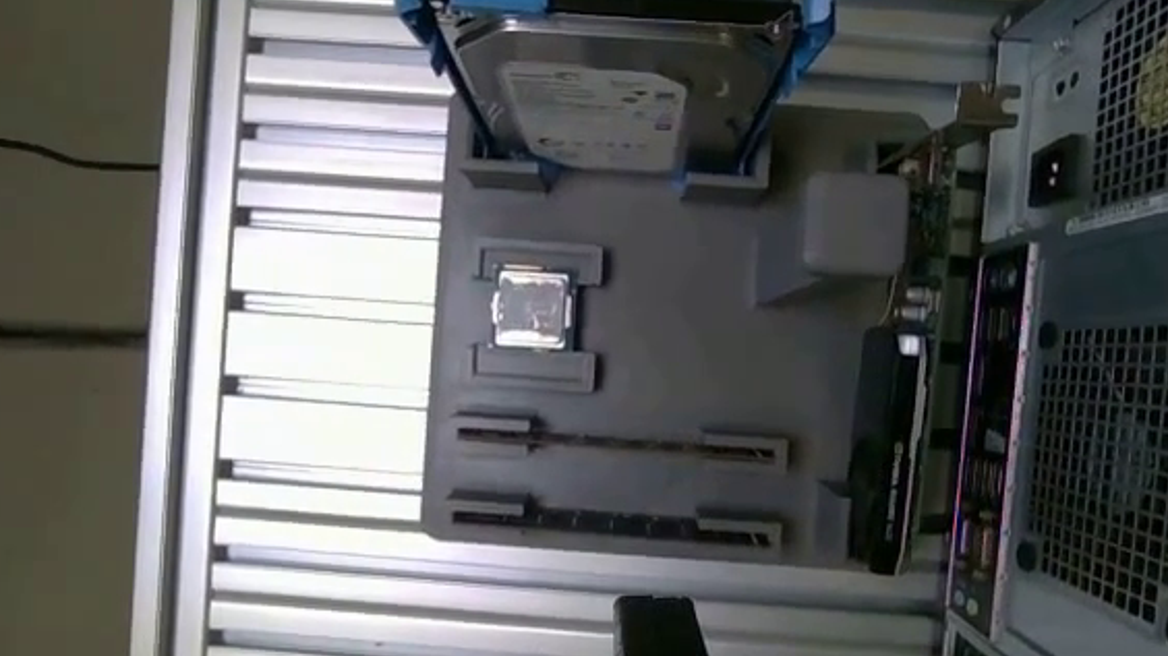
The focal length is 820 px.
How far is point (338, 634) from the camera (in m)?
0.380
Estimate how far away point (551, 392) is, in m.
0.366
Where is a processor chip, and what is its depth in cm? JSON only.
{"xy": [535, 299], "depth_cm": 35.6}
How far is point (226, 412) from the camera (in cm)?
38.0
